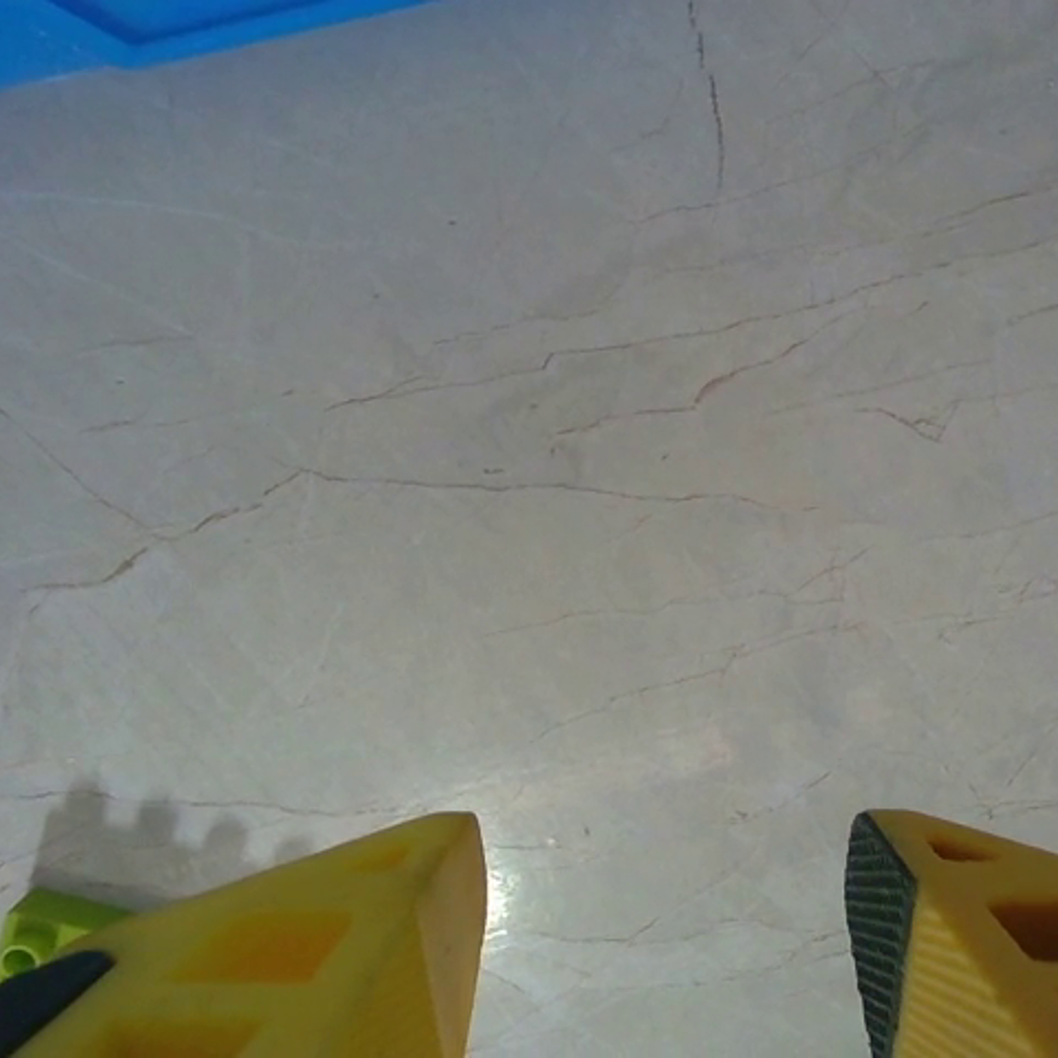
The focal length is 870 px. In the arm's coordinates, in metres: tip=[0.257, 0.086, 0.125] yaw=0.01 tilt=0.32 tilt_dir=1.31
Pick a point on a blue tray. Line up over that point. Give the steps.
Blue tray: pixel (16, 42)
Spot straight below the gripper: (623, 610)
Offset right in the image ≈ -0.101 m
Offset up in the image ≈ 0.110 m
Image right, in the arm's axes = (cos(yaw), sin(yaw)) = (cos(0.01), sin(0.01)) = (1.000, 0.010)
Image up, in the arm's axes = (-sin(yaw), cos(yaw)) = (-0.010, 1.000)
Move = offset right · image right + offset up · image up = -0.101 · (1.000, 0.010) + 0.110 · (-0.010, 1.000) = (-0.102, 0.109) m
New position = tip + move = (0.257, 0.086) + (-0.102, 0.109) = (0.155, 0.195) m
Distance to move = √((-0.102)² + 0.109²) = 0.149 m
Lined up before moving (within 0.02 m)? 0.149 ≥ 0.02, so no
